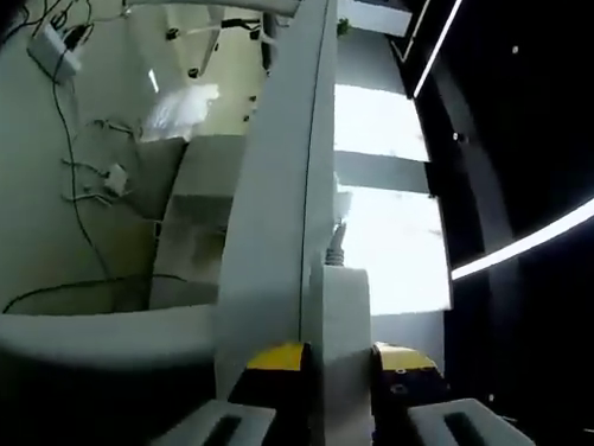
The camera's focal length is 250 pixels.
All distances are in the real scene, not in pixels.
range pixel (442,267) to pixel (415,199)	1.00 meters
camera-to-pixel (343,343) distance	0.10 meters
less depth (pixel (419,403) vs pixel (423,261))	pixel (419,403)
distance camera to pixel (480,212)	2.40 meters
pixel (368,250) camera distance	2.83 meters
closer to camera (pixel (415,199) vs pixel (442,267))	pixel (442,267)
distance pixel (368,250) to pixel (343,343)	2.87 meters
